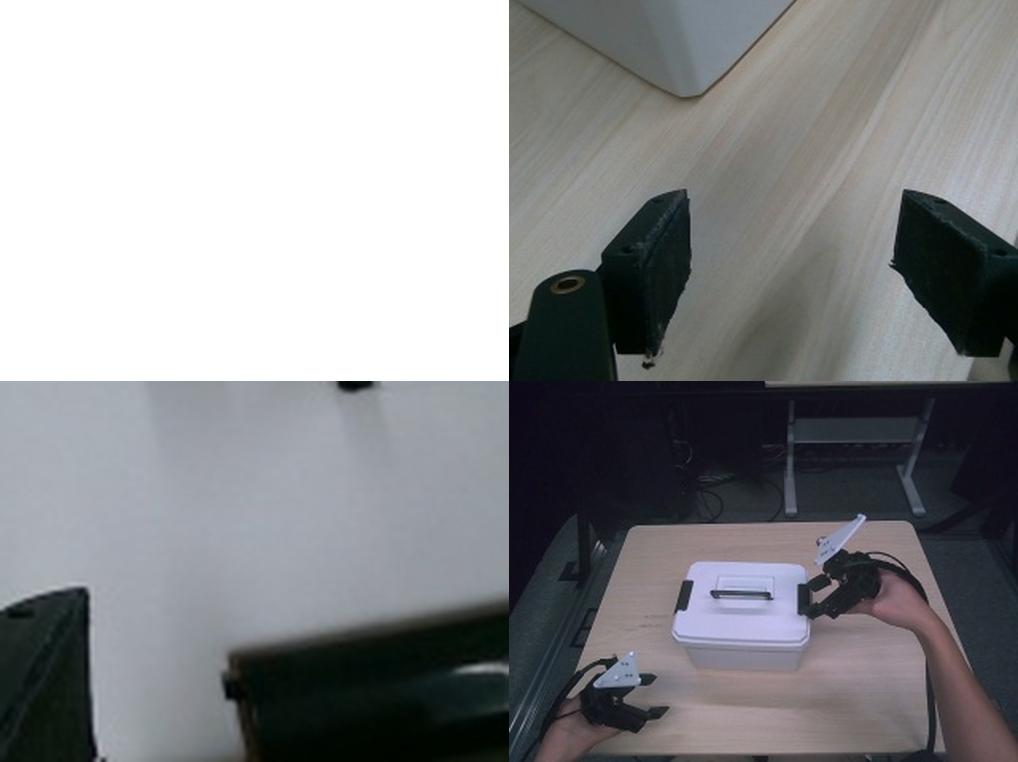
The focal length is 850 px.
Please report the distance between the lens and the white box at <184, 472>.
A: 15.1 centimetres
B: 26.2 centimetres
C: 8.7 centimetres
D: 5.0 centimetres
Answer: A
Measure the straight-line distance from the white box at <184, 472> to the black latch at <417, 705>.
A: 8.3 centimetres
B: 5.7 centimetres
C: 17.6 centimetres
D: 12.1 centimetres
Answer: B
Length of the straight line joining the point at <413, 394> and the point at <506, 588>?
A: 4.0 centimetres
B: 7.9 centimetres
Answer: A
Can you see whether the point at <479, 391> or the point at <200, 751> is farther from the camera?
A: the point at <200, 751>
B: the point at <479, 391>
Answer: B
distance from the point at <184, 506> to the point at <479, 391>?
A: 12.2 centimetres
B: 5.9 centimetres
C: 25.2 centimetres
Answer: B
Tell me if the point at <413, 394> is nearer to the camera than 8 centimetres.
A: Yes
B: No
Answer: B
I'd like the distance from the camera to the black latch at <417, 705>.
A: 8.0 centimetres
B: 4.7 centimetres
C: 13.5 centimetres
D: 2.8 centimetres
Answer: C
